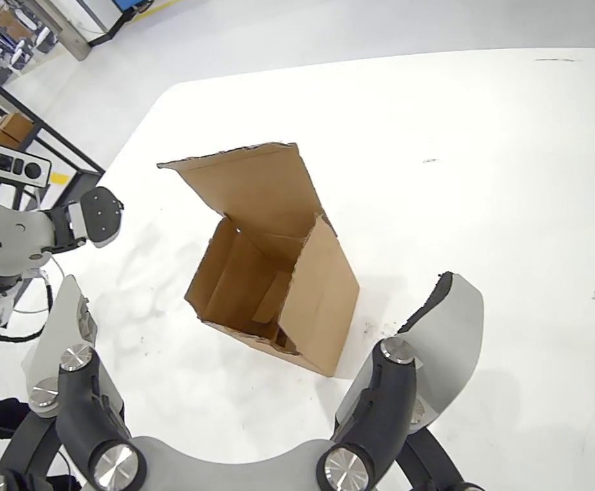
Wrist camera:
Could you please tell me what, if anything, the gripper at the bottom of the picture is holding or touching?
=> Nothing; its fingers are open and empty.
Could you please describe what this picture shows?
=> An open, empty-looking brown cardboard box sits on a white table in front of a robot gripper's two open fingers, with part of another robotic arm visible at the left.
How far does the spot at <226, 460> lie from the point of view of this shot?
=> 24.0 cm
